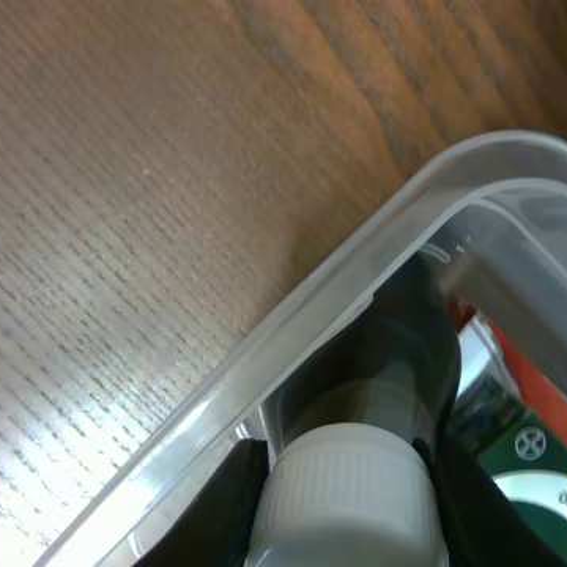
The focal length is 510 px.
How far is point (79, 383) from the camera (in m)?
0.183
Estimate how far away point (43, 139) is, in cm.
16.7
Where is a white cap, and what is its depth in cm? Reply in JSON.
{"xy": [348, 511], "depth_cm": 6.9}
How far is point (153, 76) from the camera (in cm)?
16.6
